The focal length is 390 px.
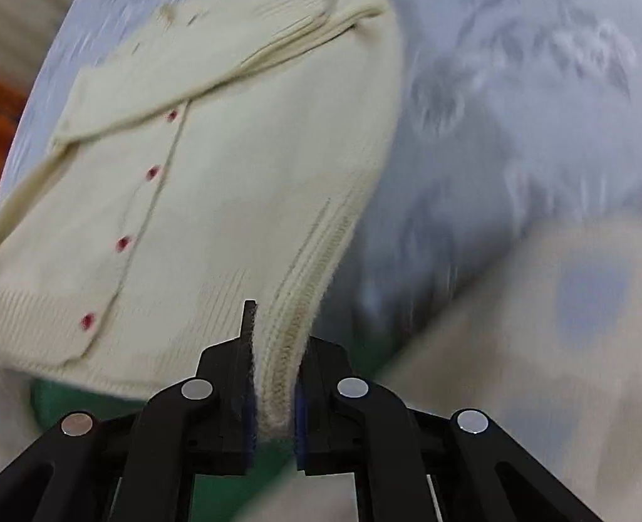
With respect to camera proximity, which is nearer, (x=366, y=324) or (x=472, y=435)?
(x=472, y=435)

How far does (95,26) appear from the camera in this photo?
640 mm

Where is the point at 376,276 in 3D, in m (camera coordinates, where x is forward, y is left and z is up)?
(0.271, -0.039, -0.011)

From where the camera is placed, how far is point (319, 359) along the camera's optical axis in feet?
0.318

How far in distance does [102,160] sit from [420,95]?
0.294 m

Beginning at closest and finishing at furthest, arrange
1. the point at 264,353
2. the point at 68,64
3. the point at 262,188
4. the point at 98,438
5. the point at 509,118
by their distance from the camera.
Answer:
1. the point at 98,438
2. the point at 264,353
3. the point at 262,188
4. the point at 509,118
5. the point at 68,64

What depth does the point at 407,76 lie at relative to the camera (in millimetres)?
292

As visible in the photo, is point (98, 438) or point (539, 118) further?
point (539, 118)

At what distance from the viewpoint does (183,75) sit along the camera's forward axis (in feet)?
0.980

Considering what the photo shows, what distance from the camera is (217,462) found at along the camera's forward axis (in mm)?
68

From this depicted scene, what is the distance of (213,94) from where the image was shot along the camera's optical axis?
0.273m

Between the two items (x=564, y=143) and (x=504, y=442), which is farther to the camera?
(x=564, y=143)

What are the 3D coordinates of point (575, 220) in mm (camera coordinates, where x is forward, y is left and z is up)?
(219, -172, 21)

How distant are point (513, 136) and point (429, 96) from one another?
7.7cm

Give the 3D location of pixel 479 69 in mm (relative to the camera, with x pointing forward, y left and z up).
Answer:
(265, -132, 147)

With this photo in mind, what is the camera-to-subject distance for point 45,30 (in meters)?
1.269

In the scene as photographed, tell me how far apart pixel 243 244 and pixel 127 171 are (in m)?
0.155

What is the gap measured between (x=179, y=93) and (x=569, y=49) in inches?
13.13

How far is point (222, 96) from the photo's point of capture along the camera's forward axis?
26.7 centimetres

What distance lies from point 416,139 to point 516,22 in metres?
0.151

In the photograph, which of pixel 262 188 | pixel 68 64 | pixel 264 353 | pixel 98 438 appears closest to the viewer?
pixel 98 438

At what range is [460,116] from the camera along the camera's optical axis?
264mm

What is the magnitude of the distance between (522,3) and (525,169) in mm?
173
